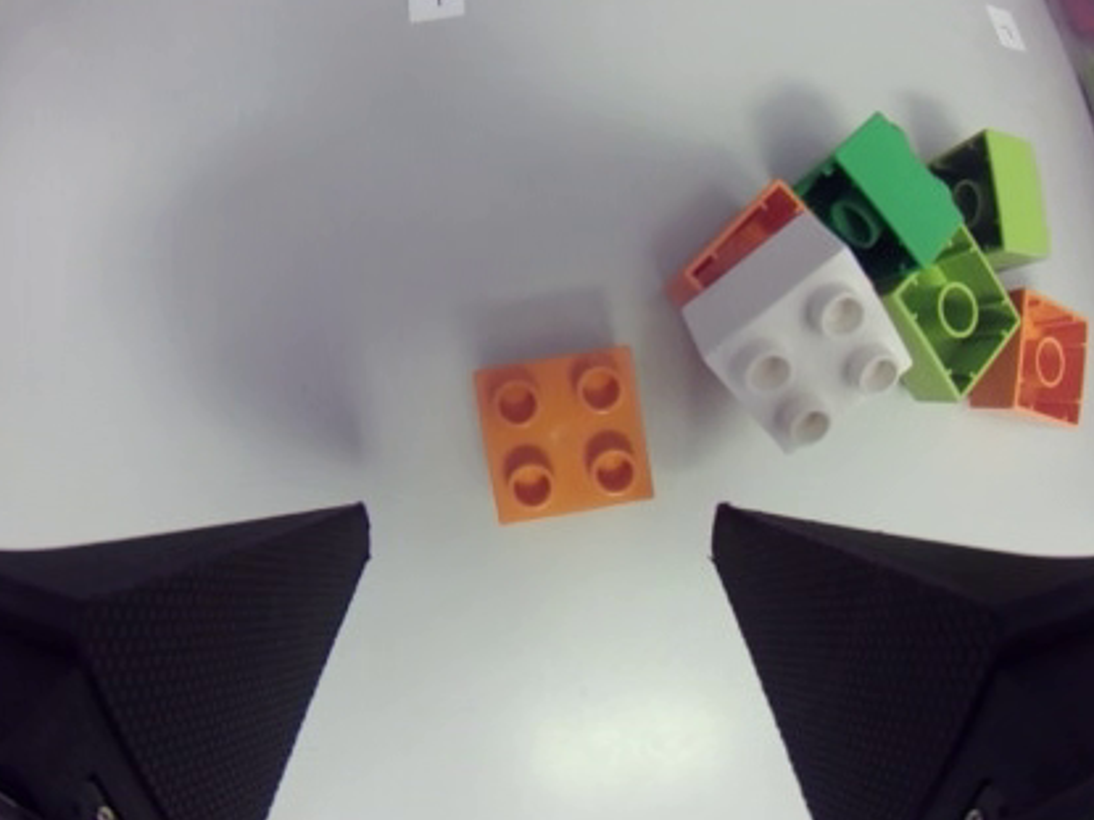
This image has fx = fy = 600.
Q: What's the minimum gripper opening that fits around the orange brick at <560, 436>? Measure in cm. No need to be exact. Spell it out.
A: Three centimetres
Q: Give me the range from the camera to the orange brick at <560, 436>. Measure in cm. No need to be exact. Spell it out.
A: Twelve centimetres
